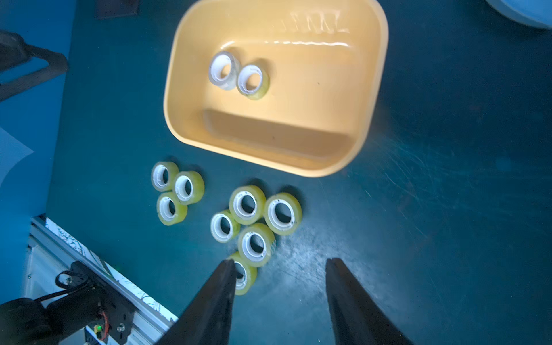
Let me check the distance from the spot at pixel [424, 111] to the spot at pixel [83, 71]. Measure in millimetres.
Just about 647 millimetres.
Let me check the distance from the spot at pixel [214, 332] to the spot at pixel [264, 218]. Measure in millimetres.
Just about 202 millimetres.
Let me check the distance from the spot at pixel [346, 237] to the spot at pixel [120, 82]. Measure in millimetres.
Just about 482 millimetres.
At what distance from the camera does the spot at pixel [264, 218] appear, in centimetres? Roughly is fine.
I'd say 27 centimetres.
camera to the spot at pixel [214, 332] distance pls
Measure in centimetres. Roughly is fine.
Maybe 7 centimetres.
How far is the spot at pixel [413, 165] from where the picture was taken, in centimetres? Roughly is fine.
The camera is 21 centimetres from the spot at pixel [413, 165].
